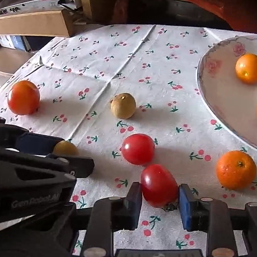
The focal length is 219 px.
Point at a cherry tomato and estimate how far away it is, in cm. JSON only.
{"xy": [158, 185], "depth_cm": 13.5}
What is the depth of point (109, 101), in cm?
24.0
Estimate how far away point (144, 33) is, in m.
0.315
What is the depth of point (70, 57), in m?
0.298
